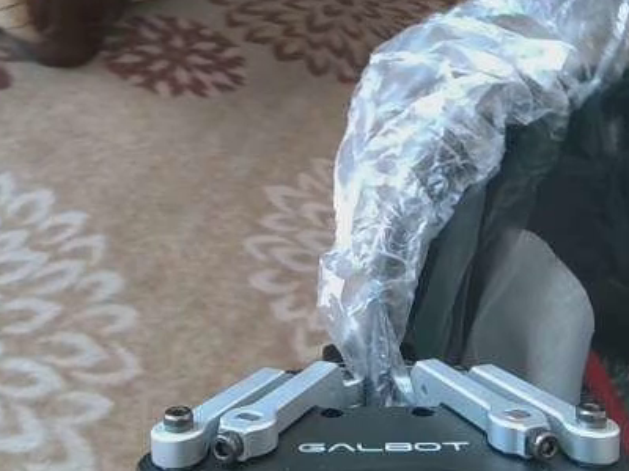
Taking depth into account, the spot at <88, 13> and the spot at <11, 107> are 156 mm apart.
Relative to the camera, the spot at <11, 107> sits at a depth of 775 mm.
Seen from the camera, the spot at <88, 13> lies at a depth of 798 mm.
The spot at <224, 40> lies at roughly 1005 mm from the camera.
